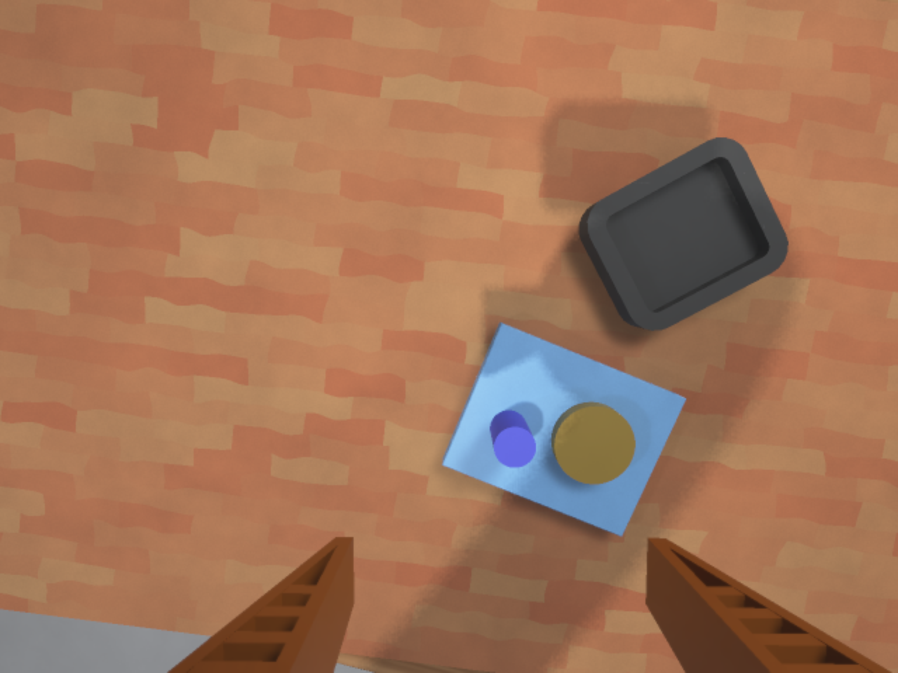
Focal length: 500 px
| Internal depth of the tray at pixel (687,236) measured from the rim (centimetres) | 0.9 |
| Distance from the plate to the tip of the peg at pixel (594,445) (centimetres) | 0.9 |
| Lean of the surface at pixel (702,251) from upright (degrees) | 90 |
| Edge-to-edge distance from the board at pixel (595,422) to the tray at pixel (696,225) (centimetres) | 2.4 |
